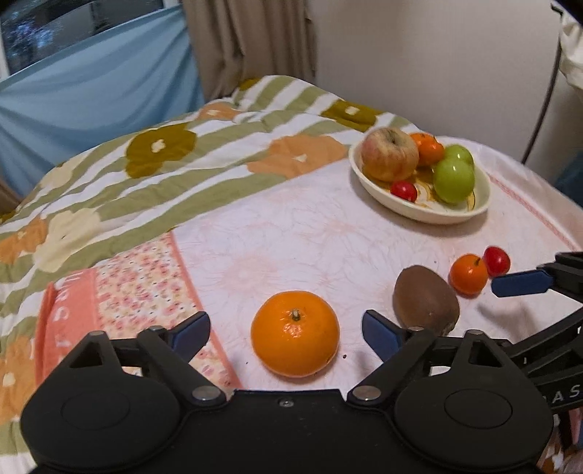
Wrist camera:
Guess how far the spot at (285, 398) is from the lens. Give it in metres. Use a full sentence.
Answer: The spot at (285, 398) lies at roughly 0.061 metres from the camera.
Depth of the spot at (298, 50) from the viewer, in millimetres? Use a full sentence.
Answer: The camera sees the spot at (298, 50) at a depth of 1172 millimetres.
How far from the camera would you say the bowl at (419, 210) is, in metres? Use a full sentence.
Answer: From where the picture was taken, the bowl at (419, 210) is about 0.248 metres away.
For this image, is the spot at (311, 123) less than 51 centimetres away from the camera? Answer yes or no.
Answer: No.
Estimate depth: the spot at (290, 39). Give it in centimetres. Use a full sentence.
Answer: The spot at (290, 39) appears at a camera distance of 112.4 centimetres.
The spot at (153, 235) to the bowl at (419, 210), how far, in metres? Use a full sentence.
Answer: In the real scene, the spot at (153, 235) and the bowl at (419, 210) are separated by 0.557 metres, point to point.
